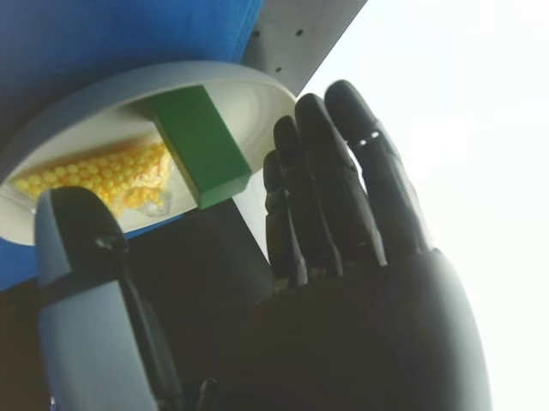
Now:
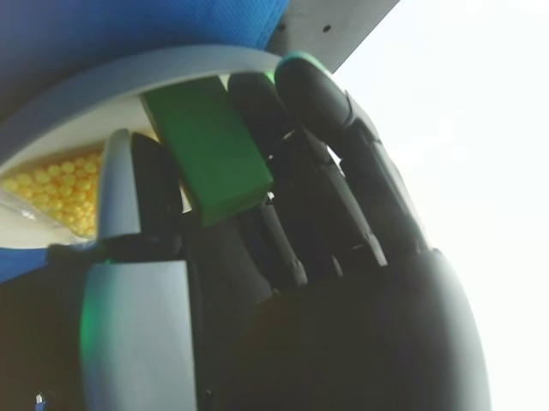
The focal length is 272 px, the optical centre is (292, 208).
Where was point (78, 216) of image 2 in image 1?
hidden
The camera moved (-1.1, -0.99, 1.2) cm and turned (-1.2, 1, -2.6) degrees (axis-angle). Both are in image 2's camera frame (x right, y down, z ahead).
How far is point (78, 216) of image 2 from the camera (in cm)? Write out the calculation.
Match in image 1: hidden, so can't triangulate
Estimated depth: about 13.5 cm
